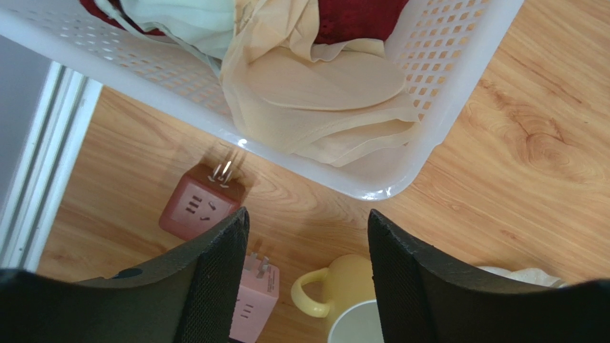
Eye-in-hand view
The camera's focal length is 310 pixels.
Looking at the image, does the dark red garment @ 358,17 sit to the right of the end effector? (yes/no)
yes
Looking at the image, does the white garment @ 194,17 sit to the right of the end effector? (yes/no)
no
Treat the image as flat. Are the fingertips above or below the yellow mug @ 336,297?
The fingertips appear above the yellow mug @ 336,297 in the image.
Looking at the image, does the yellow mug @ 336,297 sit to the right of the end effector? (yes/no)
yes
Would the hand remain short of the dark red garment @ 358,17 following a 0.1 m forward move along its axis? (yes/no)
yes
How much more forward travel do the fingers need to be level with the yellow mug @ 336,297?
About 0.013 m along the axis.
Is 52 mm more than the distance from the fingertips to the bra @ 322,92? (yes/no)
no
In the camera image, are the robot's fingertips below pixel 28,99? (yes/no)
Yes.
